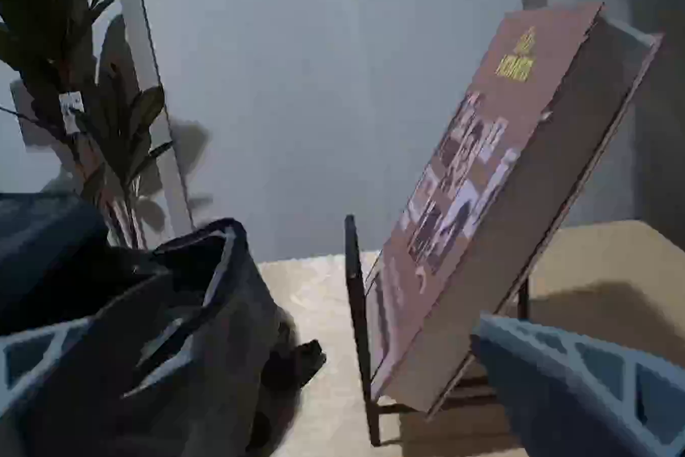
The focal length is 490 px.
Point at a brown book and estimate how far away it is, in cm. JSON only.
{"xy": [554, 84], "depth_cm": 25.4}
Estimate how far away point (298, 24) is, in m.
1.754
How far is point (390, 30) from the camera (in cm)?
155.4
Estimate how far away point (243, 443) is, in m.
0.342
